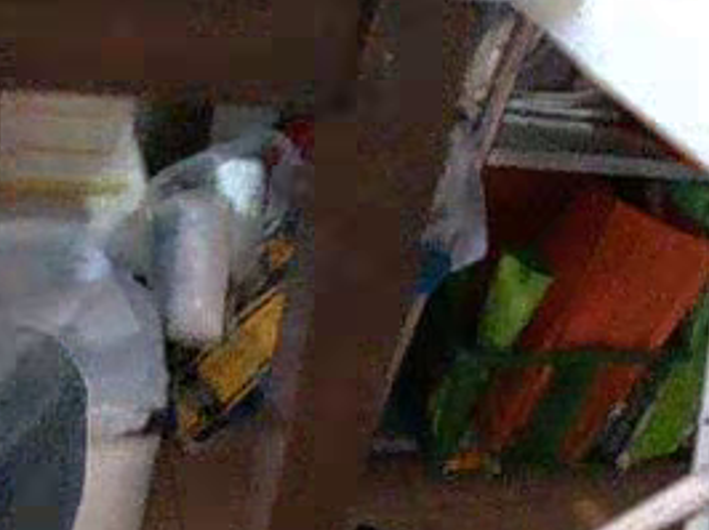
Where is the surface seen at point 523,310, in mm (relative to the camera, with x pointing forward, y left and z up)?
(1108, -175, -47)

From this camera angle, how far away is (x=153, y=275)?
3.450 feet

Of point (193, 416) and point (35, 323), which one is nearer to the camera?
point (35, 323)

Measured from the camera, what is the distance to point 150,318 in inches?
38.64

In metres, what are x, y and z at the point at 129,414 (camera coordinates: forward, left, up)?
(0.904, 0.187, -0.125)

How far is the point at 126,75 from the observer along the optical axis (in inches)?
21.72

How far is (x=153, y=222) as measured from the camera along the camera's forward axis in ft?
3.53

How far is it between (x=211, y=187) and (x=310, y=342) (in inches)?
17.65

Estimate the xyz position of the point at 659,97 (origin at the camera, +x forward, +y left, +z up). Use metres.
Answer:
(0.533, -0.150, 0.082)

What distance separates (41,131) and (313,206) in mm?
497

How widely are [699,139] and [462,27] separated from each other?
0.14 m

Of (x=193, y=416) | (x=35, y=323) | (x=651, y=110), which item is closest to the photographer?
(x=651, y=110)

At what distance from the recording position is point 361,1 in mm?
569

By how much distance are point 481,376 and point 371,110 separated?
23.88 inches

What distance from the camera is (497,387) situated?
46.96 inches

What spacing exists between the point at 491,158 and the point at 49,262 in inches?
16.83

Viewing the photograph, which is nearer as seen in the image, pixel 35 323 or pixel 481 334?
pixel 35 323

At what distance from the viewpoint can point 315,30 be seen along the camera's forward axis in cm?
57.0

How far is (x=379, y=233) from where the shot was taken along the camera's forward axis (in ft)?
2.12

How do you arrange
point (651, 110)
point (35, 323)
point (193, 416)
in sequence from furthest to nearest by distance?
point (193, 416), point (35, 323), point (651, 110)

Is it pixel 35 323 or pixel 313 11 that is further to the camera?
pixel 35 323

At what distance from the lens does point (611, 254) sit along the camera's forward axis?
3.633 ft

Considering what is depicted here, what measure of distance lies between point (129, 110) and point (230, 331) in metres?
0.24
